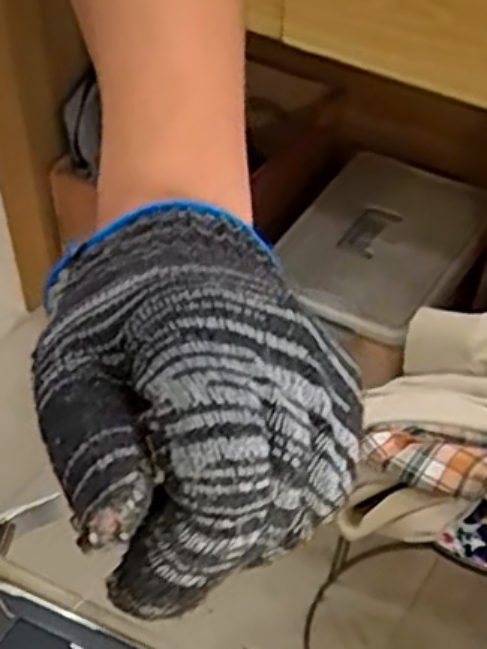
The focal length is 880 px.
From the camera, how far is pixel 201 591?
0.21 m

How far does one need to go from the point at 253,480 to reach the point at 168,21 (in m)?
0.19

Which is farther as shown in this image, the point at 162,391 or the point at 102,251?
the point at 102,251

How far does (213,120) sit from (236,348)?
13.5 centimetres

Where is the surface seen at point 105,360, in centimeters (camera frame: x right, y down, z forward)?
(-3.6, 1.0, 23.2)

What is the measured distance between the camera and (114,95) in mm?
337

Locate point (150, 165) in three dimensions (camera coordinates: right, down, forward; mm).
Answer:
(-32, -52, 318)

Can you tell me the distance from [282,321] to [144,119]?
0.405ft

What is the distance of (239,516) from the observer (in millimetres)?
205

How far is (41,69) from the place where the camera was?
1.42 m

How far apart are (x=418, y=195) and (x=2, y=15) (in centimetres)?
68.2

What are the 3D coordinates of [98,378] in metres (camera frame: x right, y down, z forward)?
(-0.038, 0.015, 0.229)

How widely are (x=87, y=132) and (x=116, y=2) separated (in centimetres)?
117.6

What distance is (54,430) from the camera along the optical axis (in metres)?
0.22

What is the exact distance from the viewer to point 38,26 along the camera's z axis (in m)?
1.38

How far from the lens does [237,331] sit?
0.22 meters

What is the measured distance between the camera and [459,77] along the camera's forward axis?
3.084ft

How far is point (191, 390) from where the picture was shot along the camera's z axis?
208 mm

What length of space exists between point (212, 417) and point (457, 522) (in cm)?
64.5
